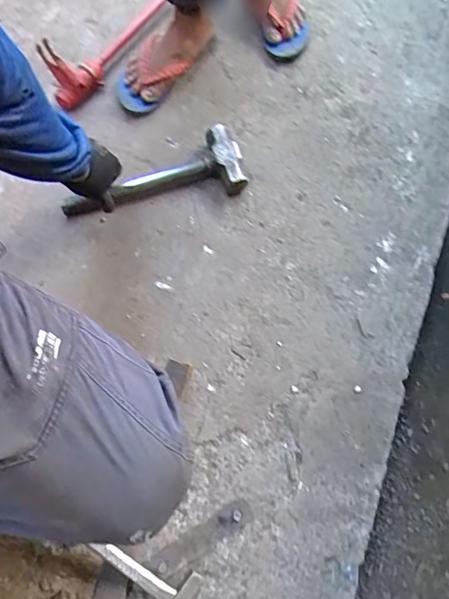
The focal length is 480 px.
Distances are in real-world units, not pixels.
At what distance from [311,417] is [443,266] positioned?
1.548ft

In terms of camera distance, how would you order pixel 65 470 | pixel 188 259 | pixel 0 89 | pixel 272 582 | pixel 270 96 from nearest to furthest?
1. pixel 65 470
2. pixel 0 89
3. pixel 272 582
4. pixel 188 259
5. pixel 270 96

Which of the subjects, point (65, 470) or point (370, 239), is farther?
point (370, 239)

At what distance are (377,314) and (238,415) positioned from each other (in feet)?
0.99

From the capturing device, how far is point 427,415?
89.7cm

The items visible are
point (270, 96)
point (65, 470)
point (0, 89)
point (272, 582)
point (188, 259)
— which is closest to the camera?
point (65, 470)

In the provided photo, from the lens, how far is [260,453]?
2.473 feet

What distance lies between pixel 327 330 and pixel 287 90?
1.647ft

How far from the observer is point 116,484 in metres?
0.41

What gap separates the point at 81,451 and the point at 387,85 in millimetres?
931

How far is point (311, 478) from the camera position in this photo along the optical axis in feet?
2.44

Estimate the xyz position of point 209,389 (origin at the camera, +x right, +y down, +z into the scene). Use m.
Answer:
(-0.025, 0.150, 0.788)

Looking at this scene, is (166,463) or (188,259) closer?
(166,463)

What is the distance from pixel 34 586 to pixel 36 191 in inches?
25.47

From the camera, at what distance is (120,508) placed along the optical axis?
418 mm

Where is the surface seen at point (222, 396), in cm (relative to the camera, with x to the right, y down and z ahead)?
(-0.3, 15.9, 78.3)

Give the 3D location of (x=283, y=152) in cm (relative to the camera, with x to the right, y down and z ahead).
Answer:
(11.5, -28.8, 93.2)

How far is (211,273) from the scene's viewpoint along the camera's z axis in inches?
33.39

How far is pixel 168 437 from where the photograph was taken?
453 millimetres

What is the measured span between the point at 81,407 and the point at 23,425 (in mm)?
48

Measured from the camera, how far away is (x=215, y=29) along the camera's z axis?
100.4 cm

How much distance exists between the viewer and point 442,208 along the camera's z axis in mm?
926

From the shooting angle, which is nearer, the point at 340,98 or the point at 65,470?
the point at 65,470
